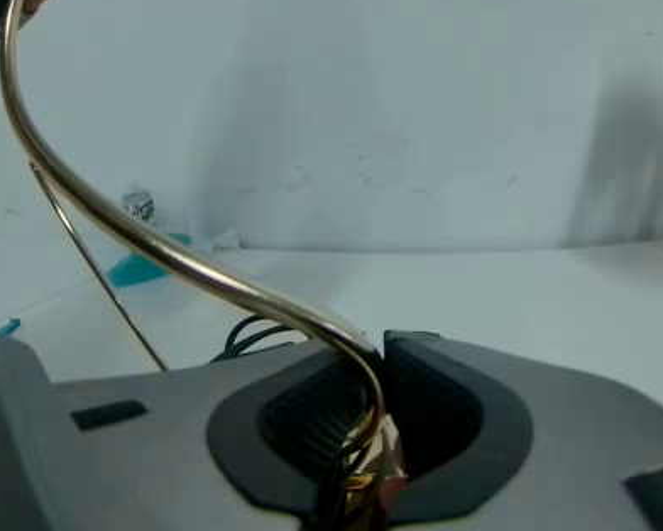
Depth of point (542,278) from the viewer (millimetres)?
The depth of point (542,278) is 235 millimetres.
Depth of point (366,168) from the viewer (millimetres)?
The depth of point (366,168) is 365 millimetres.
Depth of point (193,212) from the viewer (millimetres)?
The depth of point (193,212) is 619 millimetres.
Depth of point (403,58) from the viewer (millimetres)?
The depth of point (403,58) is 267 millimetres.
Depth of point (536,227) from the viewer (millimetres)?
The depth of point (536,227) is 286 millimetres.
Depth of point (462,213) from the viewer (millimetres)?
The depth of point (462,213) is 328 millimetres.
